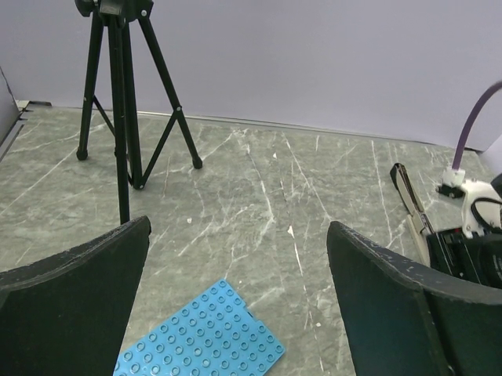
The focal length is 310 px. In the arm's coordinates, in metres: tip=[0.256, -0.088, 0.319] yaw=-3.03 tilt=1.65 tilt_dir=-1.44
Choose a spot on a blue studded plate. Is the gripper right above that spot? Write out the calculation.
Blue studded plate: at (213, 338)
Where the gripper would land: below the picture
Offset right in the picture ~ 0.022 m
Offset up in the picture ~ 0.041 m
Picture right, in the arm's axes = (cos(yaw), sin(yaw)) = (cos(-3.03), sin(-3.03)) = (-0.994, -0.111)
Picture up, in the arm's axes = (-sin(yaw), cos(yaw)) = (0.111, -0.994)
Move = offset right * picture right + offset up * picture up = 0.022 * (-0.994, -0.111) + 0.041 * (0.111, -0.994) = (-0.017, -0.043) m
New position = tip + move = (0.256, -0.088) + (-0.017, -0.043) = (0.239, -0.131) m
Length of the move = sqrt((-0.017)**2 + (-0.043)**2) = 0.046 m
Lined up (within 0.02 m)? 0.046 >= 0.02, so no
